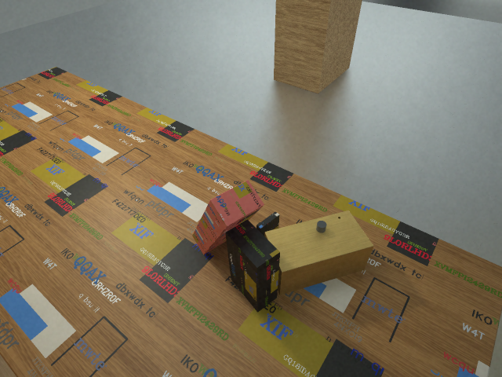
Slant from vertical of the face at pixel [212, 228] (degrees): 0
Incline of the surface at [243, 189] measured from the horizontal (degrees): 29
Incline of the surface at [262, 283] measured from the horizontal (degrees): 90
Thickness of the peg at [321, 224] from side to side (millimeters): 17
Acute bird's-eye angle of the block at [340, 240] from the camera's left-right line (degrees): 17
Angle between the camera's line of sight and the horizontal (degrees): 44
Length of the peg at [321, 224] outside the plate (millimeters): 14
